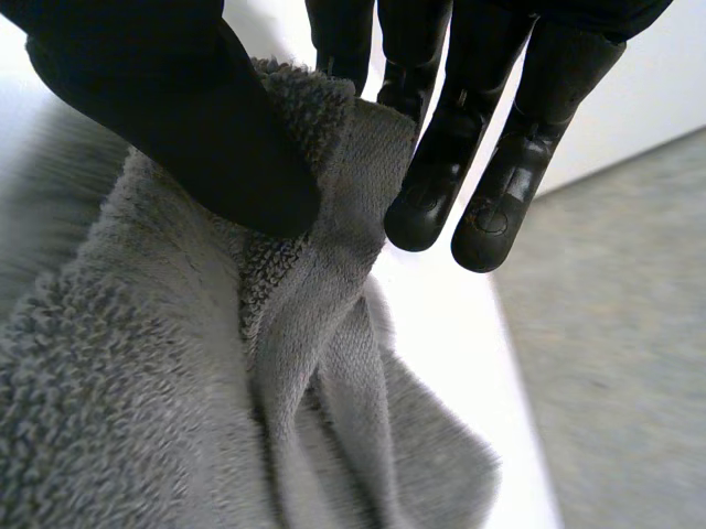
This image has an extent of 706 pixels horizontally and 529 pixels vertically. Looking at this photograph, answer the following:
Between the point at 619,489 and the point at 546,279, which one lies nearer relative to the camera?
the point at 619,489

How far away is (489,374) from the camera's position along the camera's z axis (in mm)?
496

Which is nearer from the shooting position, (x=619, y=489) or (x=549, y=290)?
(x=619, y=489)

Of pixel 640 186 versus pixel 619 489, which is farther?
pixel 640 186

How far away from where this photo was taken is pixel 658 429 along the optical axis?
1.728 ft

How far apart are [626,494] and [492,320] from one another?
25.6cm

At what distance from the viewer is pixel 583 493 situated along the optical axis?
1.754 feet

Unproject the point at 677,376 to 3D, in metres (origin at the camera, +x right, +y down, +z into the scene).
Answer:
(0.415, 0.146, 0.544)

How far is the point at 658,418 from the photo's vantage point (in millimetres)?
533

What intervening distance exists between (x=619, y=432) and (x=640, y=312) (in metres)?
0.17

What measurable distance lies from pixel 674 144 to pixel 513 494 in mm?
644

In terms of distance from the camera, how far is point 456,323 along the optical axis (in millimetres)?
453

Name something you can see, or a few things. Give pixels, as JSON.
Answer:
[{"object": "towel", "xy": [167, 419]}]

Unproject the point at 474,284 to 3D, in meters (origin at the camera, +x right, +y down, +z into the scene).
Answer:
(0.177, 0.034, 0.614)

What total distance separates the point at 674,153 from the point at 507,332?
403 millimetres

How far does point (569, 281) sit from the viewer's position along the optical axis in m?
0.69

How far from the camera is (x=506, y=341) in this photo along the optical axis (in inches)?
26.53

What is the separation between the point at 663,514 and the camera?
48.4 centimetres
